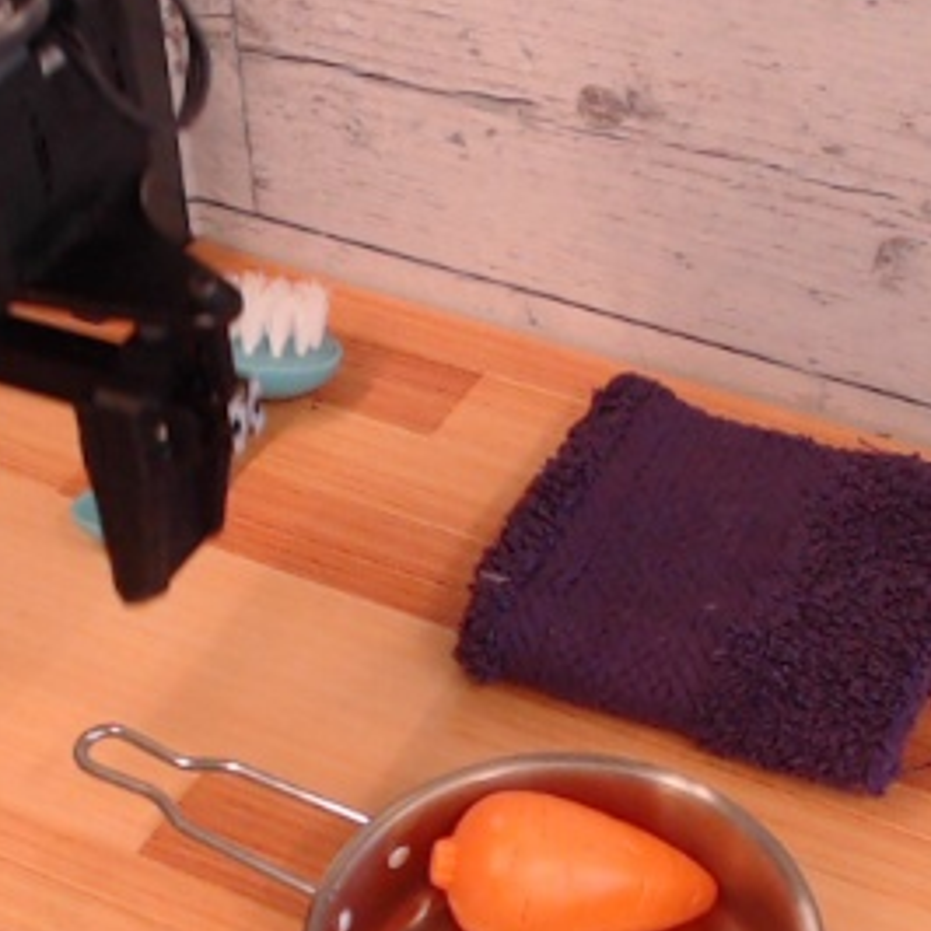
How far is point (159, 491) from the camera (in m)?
0.378
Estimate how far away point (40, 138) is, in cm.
36.1
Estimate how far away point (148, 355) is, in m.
0.368
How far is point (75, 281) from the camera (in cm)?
36.6
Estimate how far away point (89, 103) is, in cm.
37.1
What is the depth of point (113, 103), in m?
0.377
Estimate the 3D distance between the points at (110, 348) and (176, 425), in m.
0.021
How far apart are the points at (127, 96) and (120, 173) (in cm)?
1.4
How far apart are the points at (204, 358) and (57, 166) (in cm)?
4.2
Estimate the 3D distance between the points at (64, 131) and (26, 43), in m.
0.026
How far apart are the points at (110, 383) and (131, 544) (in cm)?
3.4
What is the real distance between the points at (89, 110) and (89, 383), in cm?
4.7
